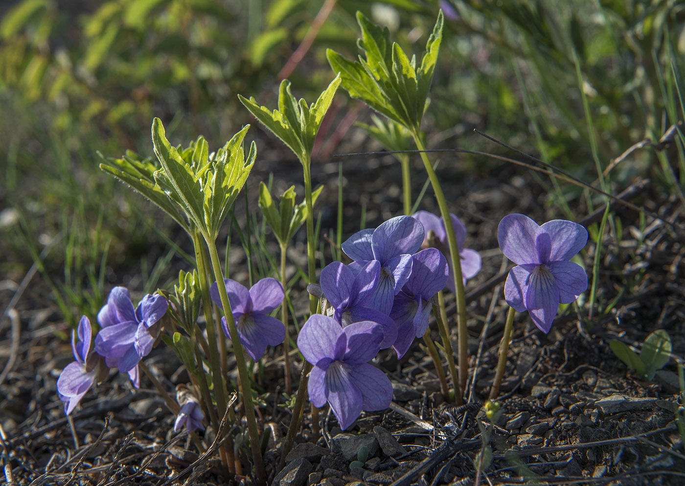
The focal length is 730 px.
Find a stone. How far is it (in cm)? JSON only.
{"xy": [625, 403], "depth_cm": 18.4}
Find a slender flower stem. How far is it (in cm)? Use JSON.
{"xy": [455, 266], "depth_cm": 18.2}
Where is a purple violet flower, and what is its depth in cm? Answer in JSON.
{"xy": [542, 266], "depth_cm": 16.9}
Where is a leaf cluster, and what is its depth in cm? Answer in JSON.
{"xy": [389, 73], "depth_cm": 17.7}
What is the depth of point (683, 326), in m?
0.221
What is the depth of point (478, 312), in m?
0.249
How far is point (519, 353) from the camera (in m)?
0.221
